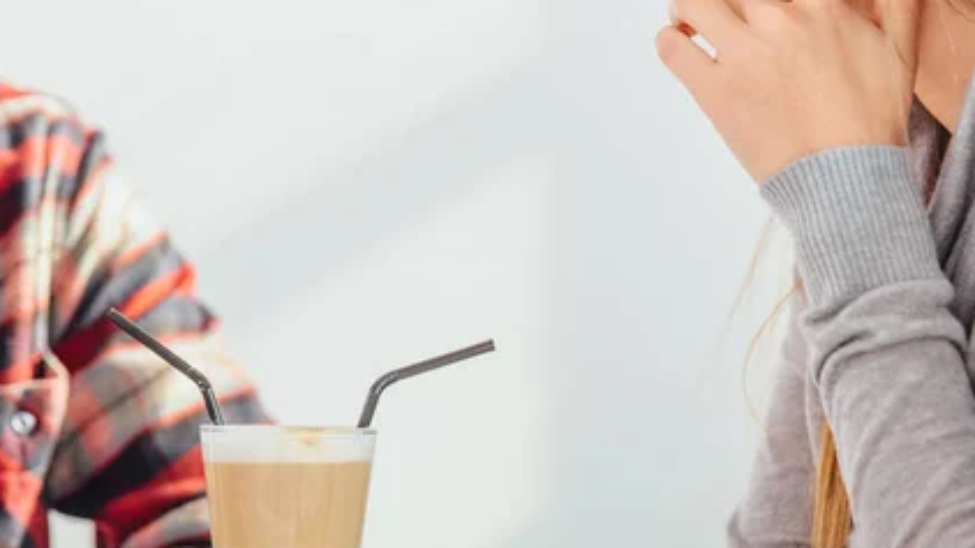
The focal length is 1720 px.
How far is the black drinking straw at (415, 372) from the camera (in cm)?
89.0
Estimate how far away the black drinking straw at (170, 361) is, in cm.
90.1
